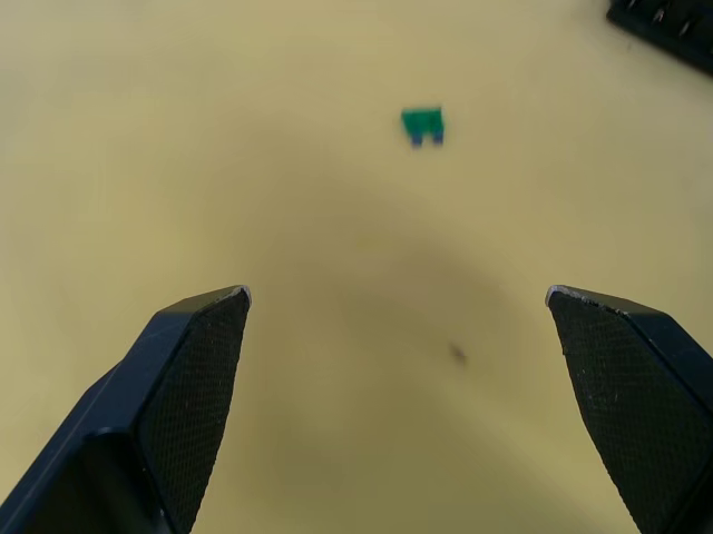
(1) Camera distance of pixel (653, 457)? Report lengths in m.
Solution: The camera is 0.067m from pixel (653, 457).
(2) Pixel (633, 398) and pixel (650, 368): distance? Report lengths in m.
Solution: They're about 0.007m apart.
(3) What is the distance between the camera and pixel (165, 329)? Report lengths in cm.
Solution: Roughly 7.0cm.
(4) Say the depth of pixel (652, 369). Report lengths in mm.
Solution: Approximately 67mm.
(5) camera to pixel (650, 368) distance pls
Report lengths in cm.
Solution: Around 6.7cm.
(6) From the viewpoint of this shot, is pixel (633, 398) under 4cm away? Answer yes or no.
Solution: no
